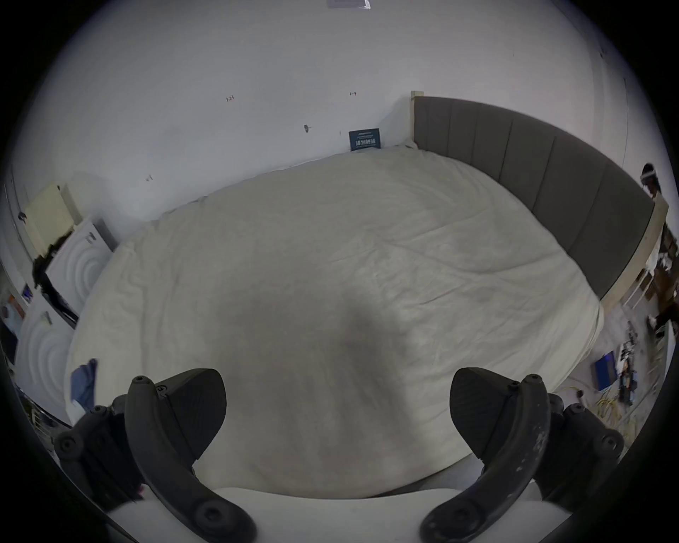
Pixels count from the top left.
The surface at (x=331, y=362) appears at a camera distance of 27 cm.
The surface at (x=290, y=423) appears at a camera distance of 22 cm.
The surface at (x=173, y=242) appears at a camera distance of 58 cm.
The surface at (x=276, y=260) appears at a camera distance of 43 cm.
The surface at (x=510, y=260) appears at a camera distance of 33 cm.
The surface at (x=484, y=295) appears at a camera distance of 30 cm.
